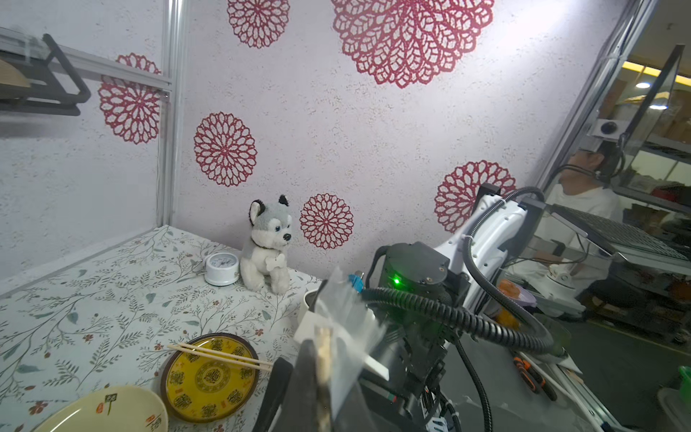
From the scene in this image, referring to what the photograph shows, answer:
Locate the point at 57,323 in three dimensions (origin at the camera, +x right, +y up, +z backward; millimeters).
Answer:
(-483, -183, -429)

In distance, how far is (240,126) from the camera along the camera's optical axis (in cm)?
70.7

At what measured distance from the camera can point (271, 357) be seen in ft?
1.577

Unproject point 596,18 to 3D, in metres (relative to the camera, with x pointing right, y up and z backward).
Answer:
(0.575, 0.390, -0.519)

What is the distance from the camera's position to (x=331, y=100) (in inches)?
25.49

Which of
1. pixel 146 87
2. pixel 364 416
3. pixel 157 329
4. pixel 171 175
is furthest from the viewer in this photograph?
pixel 171 175

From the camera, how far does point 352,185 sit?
698 millimetres

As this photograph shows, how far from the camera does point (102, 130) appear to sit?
0.558 meters

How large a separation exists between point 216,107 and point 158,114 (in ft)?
0.518

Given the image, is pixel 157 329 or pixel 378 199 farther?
pixel 378 199

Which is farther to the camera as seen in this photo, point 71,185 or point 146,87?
point 146,87

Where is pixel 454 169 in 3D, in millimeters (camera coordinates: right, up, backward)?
(335, 109, -641)

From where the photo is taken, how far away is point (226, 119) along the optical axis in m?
0.708

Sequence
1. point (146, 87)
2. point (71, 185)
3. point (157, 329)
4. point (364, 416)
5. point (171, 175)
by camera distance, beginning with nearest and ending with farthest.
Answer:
point (364, 416) → point (157, 329) → point (71, 185) → point (146, 87) → point (171, 175)

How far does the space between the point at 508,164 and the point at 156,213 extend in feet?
3.362

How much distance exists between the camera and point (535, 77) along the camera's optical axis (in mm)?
562

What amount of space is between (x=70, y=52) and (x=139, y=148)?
0.238 metres

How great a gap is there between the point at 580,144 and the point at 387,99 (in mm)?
463

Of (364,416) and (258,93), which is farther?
(258,93)

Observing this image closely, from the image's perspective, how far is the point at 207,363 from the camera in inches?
17.10

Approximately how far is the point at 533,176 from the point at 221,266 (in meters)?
0.824

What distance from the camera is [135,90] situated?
1.983 ft

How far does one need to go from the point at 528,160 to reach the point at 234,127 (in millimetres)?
796
